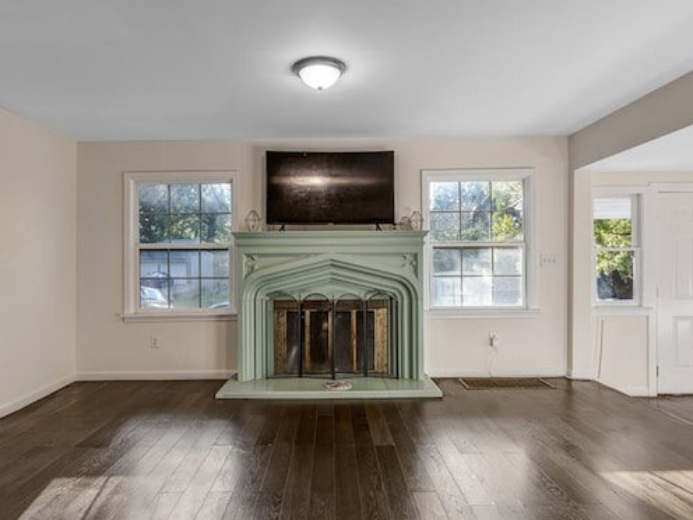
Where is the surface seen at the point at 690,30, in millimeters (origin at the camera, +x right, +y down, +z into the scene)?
(1892, -1264, 2455)

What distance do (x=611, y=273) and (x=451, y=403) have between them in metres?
2.38

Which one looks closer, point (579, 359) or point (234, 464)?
point (234, 464)

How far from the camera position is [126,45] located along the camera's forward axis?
2.49 m

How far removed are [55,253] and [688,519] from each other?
16.4 feet

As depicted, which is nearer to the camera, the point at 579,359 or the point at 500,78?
the point at 500,78

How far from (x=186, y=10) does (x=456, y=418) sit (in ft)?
10.5

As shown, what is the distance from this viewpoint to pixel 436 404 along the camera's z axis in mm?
3638

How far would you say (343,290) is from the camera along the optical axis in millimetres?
4333

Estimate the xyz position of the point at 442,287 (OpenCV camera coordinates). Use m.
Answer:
(1.01, 0.29, 4.61)

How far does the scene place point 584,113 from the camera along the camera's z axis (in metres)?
3.85

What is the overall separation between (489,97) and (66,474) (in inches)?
150

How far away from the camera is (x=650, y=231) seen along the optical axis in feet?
15.2

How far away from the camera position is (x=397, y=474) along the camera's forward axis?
241 cm

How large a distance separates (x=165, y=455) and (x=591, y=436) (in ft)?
9.35

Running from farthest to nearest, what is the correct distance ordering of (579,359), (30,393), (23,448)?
1. (579,359)
2. (30,393)
3. (23,448)

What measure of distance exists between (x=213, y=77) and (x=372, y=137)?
1.88 meters

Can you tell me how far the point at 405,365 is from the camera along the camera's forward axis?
4247mm

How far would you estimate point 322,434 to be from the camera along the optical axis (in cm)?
300

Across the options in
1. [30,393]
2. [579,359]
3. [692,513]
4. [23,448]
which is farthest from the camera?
[579,359]

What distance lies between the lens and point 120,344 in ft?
14.4

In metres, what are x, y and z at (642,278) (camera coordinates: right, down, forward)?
(3.09, 0.20, 4.61)

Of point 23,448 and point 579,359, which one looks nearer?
point 23,448
